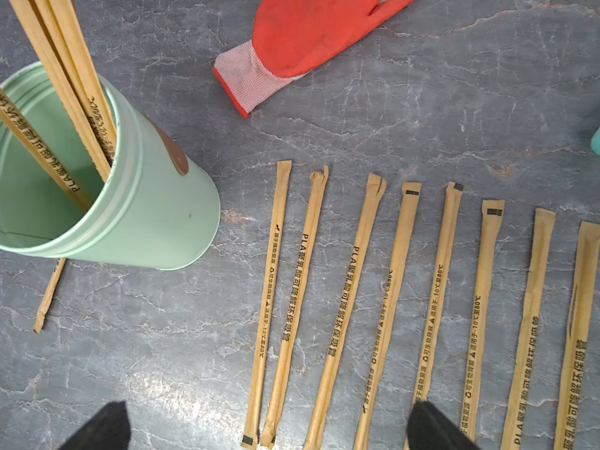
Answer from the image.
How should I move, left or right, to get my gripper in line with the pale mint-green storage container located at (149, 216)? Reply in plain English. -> The pale mint-green storage container located at (149, 216) is positioned to the gripper's left.
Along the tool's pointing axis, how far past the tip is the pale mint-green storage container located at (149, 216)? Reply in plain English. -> Ignoring sideways offset, the pale mint-green storage container located at (149, 216) is ahead of the fingertips along the tool axis by 13 cm.
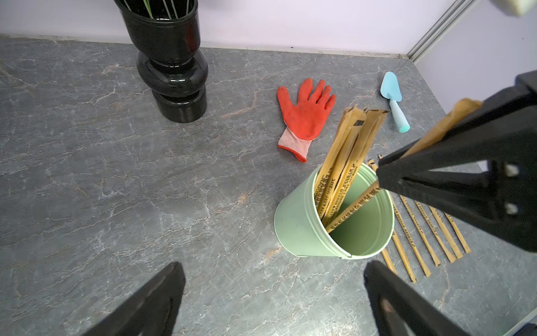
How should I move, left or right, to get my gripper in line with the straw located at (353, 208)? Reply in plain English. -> The straw located at (353, 208) is positioned to the gripper's right.
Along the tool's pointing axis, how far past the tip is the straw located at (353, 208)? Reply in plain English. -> Ignoring sideways offset, the straw located at (353, 208) is ahead of the fingertips along the tool axis by 8 cm.
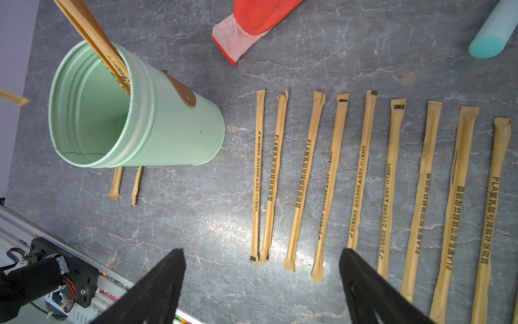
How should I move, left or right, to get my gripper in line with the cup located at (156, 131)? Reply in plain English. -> The cup located at (156, 131) is positioned to the gripper's left.
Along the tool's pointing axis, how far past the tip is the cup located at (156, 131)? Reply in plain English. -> Ignoring sideways offset, the cup located at (156, 131) is ahead of the fingertips along the tool axis by 10 cm.
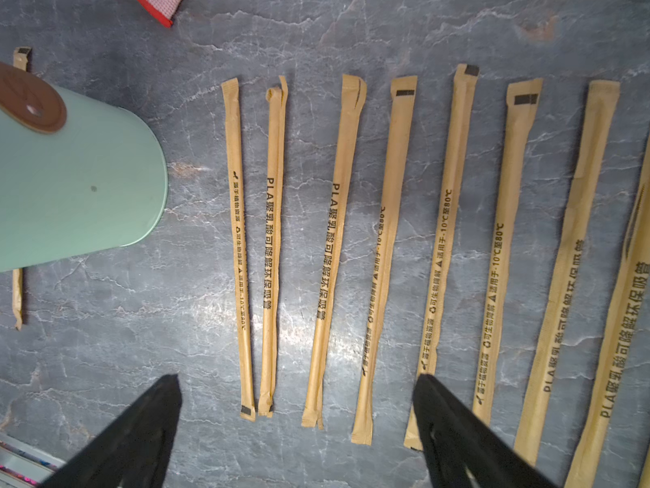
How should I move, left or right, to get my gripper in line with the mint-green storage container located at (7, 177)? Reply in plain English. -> The mint-green storage container located at (7, 177) is positioned to the gripper's left.
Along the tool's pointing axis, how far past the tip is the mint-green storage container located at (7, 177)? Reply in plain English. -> Ignoring sideways offset, the mint-green storage container located at (7, 177) is ahead of the fingertips along the tool axis by 5 cm.
